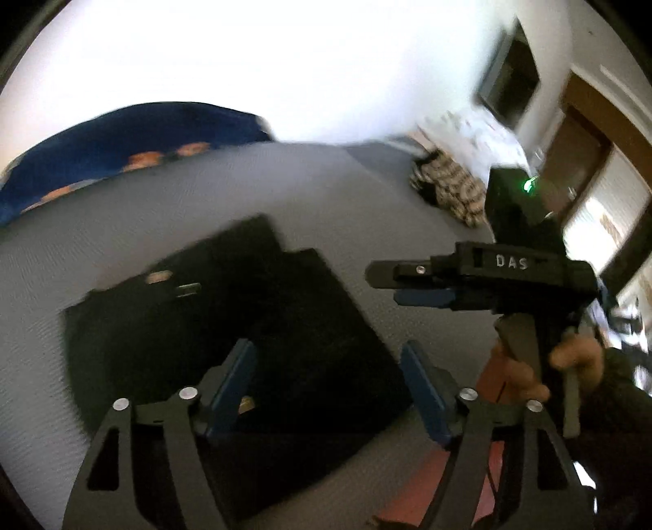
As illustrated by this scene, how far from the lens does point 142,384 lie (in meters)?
0.153

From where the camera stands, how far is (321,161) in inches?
20.28

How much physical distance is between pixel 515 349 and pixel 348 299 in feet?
0.590

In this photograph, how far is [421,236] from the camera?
42.9cm

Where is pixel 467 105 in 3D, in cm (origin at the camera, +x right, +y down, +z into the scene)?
(71.5, -86.0, 90.2)

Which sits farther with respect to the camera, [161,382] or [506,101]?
[506,101]

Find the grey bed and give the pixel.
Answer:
(102, 245)

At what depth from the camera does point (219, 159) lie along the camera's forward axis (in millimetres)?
413

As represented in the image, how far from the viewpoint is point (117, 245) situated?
235 mm

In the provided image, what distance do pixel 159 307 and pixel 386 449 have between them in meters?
0.246

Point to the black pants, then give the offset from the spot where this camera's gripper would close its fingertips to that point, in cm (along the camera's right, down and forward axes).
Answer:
[228,325], offset (-8.9, 1.0, 8.5)

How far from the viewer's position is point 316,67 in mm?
465

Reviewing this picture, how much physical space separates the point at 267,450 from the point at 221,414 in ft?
0.396

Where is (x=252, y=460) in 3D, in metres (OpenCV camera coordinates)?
(-0.056, 0.139, 0.147)

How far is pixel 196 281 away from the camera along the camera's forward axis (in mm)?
235

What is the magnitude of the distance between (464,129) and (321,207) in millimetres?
939

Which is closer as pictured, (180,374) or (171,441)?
(171,441)

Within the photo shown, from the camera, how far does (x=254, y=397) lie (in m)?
0.181

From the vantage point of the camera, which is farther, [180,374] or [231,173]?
[231,173]
